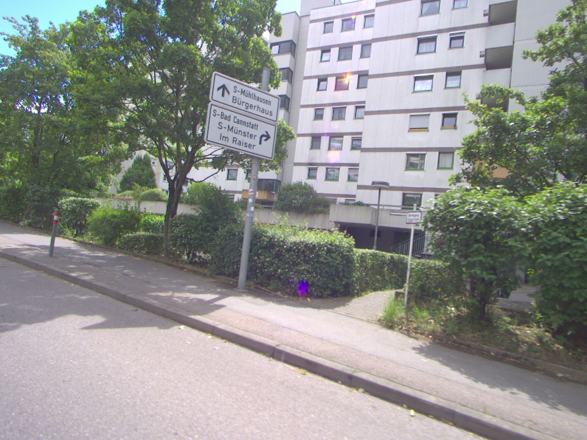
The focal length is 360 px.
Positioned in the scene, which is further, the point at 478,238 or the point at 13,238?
the point at 13,238

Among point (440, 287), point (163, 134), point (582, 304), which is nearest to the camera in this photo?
point (582, 304)

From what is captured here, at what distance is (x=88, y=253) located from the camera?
9948mm

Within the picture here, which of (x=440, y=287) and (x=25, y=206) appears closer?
(x=440, y=287)

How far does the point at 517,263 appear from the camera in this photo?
16.8 feet

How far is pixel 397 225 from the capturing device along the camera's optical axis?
21.5 m

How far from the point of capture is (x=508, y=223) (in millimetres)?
5042

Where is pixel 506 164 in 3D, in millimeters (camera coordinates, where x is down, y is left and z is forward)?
(-1500, -5931, 9932)

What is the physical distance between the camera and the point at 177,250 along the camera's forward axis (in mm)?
9634

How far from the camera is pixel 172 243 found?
9.74 m

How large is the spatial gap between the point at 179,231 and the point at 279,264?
3.25 m

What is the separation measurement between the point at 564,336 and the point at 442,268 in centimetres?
196

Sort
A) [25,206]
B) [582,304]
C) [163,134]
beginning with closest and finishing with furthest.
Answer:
[582,304] → [163,134] → [25,206]

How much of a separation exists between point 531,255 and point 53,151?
16.3 metres

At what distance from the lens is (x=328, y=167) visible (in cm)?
3359

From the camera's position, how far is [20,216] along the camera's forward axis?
54.5ft

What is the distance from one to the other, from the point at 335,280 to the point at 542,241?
13.1ft

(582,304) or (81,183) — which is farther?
(81,183)

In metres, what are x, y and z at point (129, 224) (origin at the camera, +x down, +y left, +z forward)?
(0.15, 5.16, 11.60)

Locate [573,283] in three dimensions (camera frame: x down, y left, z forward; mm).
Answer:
(786, -3579, 4493)

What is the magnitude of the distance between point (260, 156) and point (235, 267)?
2.48m

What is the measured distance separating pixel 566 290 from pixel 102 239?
11691 mm

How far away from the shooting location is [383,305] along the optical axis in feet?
24.3
